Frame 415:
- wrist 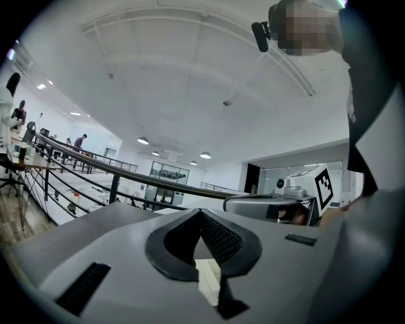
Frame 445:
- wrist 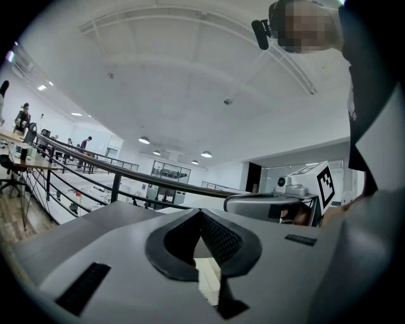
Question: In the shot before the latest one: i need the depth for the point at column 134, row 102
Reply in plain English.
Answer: Depth: 3.24 metres.

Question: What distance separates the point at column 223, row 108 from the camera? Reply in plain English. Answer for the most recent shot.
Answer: The depth is 3.03 metres.

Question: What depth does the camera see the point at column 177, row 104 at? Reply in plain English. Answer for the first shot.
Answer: The camera is 3.28 metres from the point at column 177, row 104.

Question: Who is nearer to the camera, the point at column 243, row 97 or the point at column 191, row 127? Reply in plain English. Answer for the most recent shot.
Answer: I'd say the point at column 243, row 97.

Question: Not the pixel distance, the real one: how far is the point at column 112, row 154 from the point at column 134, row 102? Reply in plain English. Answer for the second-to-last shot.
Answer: ~3.14 metres

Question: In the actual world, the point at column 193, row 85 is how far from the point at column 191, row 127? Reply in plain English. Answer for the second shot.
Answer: Looks like 2.31 metres.

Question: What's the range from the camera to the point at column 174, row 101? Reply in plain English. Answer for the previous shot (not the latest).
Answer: Roughly 3.10 metres.

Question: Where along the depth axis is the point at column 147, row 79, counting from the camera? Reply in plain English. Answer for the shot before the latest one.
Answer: Estimated at 2.23 metres.

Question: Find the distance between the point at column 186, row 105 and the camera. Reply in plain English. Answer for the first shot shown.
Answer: Close to 3.27 metres.

